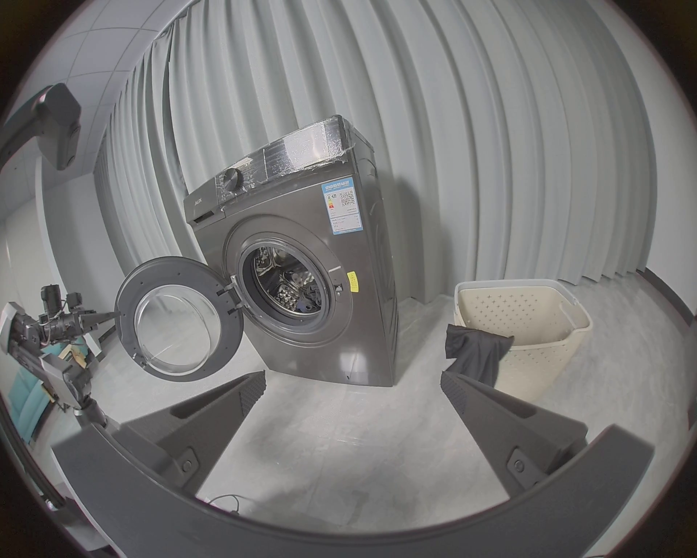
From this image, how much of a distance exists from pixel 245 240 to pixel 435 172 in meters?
0.889

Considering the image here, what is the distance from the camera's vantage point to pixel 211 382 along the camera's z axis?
31.89 inches

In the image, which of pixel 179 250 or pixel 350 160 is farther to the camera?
pixel 179 250

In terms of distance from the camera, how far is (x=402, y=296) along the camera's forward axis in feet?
3.696

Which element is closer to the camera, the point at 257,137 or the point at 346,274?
the point at 346,274

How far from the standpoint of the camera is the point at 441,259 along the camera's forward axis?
3.246 feet

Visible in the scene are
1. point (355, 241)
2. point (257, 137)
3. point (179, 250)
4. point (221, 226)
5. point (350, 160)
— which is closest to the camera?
point (350, 160)

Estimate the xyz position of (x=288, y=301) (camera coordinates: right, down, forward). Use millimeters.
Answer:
(-285, 113, 870)

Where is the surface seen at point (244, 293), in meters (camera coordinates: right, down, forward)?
(-0.369, 0.055, 0.613)

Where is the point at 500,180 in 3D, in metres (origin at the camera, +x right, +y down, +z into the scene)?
(0.706, -0.455, 0.674)

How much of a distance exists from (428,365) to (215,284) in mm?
865

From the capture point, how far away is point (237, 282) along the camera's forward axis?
60.4cm

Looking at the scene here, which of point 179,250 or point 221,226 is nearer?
point 221,226

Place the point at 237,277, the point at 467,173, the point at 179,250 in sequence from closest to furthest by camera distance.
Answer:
the point at 237,277, the point at 467,173, the point at 179,250

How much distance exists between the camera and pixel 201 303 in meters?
0.525

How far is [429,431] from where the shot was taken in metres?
0.481

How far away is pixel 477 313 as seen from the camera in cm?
59.5

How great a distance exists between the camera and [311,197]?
385 millimetres

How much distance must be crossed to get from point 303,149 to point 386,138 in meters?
0.658

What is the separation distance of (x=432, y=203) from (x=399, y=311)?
0.620 metres

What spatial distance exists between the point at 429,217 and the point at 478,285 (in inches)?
17.46

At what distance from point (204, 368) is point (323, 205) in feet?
2.320

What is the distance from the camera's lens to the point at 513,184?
0.694 m
